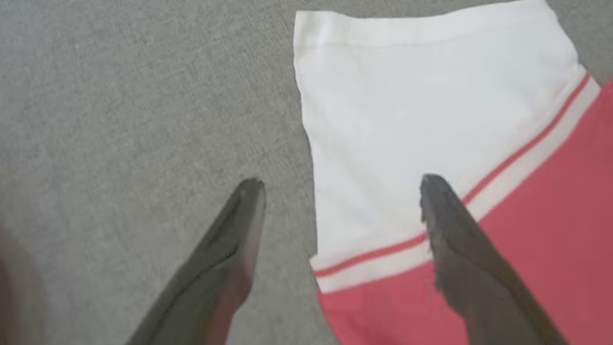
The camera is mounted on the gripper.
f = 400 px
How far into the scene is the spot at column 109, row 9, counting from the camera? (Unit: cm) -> 21.2 centimetres.
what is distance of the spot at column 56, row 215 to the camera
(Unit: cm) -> 18.8 centimetres.
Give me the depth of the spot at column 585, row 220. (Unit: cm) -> 18.2 centimetres.
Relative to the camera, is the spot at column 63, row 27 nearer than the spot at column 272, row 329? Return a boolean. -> False
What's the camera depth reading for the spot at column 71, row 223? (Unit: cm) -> 18.7 centimetres.
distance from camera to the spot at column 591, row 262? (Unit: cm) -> 17.9 centimetres.
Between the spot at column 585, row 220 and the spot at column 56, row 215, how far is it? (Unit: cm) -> 24.7 centimetres.
